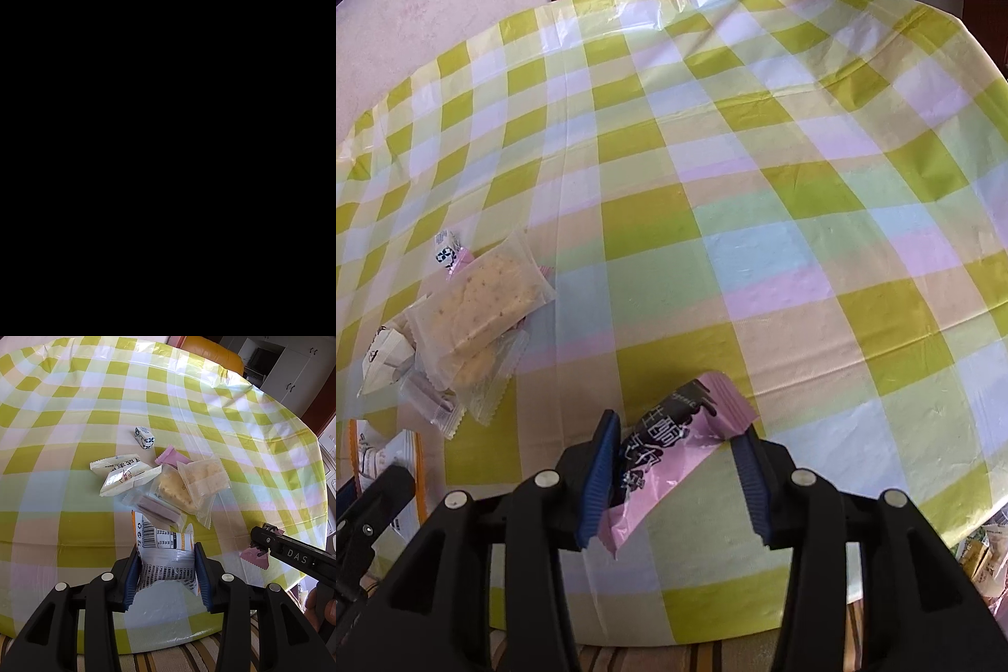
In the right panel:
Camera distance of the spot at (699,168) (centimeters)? Its depth is about 20.7 cm.
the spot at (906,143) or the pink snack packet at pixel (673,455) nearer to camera The pink snack packet at pixel (673,455) sits closer.
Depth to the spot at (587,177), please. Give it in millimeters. It's roughly 224 mm from the lens.
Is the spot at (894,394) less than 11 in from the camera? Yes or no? yes
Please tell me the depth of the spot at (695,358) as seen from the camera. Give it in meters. Roughly 0.146 m.
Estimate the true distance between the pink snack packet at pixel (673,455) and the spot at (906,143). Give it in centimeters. Straight line: 28.8 cm.
